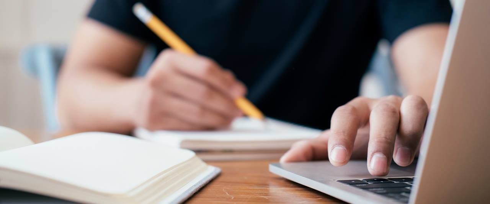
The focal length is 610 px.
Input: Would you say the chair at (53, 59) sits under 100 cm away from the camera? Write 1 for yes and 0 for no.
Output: 1
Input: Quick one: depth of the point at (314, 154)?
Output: Approx. 32.6 cm.
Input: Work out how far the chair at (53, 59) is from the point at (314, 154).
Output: Approx. 51.7 cm.
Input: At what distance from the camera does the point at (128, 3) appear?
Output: Approx. 59.1 cm.
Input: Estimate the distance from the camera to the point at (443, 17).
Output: Approx. 54.5 cm.
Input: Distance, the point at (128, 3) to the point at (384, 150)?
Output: Approx. 39.6 cm.
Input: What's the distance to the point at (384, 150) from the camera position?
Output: Approx. 25.4 cm.
